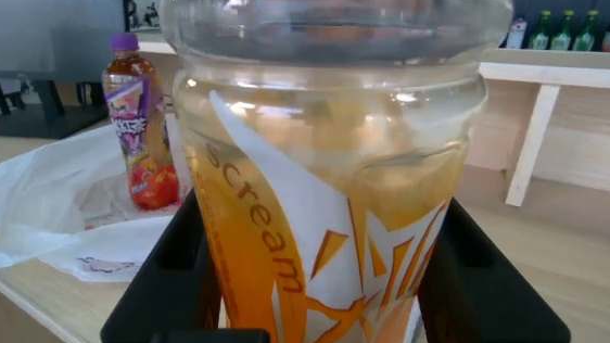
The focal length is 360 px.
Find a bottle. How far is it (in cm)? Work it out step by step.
Pixel: (131, 81)
Edge pixels: (122, 34), (156, 208)
Size in pixels = sqrt((156 - 122)^2 + (208 - 34)^2) = 177 px
Actual size: about 21.2 cm
Depth = focal length * actual size / size in pixels = 360 * 21.2 / 177 = 43.1 cm
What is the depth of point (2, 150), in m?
0.703
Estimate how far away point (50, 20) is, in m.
0.716
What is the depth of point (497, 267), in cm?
7.9
